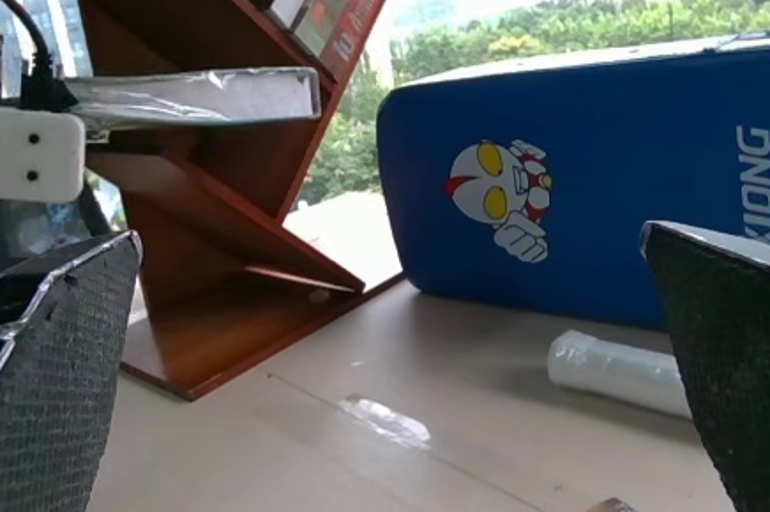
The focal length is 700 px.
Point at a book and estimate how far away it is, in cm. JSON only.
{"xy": [193, 94], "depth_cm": 40.5}
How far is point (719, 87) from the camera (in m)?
0.342
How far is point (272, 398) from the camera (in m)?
0.417
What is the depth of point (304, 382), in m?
0.428
